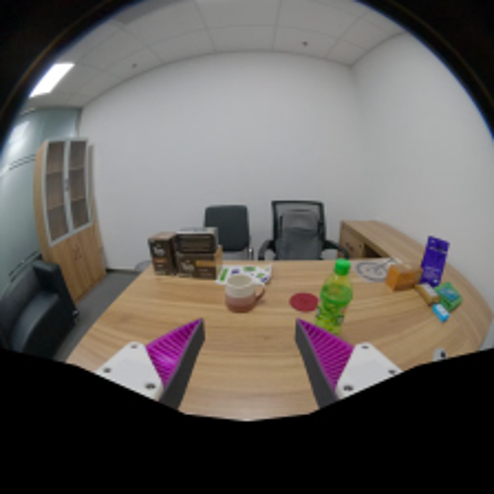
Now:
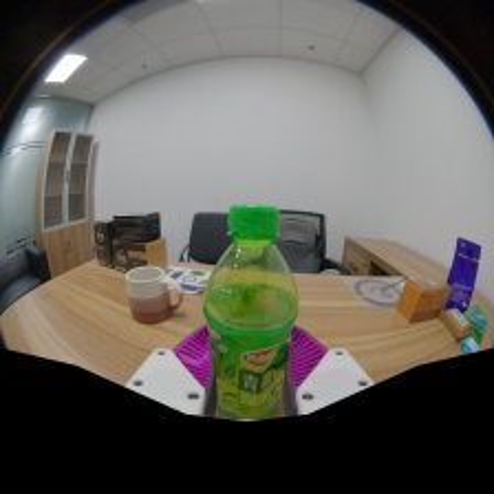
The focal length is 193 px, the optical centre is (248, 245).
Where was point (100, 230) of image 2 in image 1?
[158, 246]
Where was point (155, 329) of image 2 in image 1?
[253, 314]
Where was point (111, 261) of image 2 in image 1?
[173, 270]
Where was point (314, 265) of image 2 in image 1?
[318, 247]
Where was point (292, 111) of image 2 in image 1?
[287, 106]
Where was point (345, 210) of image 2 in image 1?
[338, 195]
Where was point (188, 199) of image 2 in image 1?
[195, 194]
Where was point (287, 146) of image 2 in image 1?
[285, 140]
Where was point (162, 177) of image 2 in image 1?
[166, 174]
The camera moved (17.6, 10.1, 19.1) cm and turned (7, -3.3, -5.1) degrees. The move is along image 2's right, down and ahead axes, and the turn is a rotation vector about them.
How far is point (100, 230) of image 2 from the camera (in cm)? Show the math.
Same point in image 1: (158, 246)
Lens distortion: too large to triangulate
Estimated depth ≈ 46.7 cm
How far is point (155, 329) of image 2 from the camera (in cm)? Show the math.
Same point in image 1: (253, 314)
Lens distortion: too large to triangulate
Estimated depth ≈ 27.2 cm
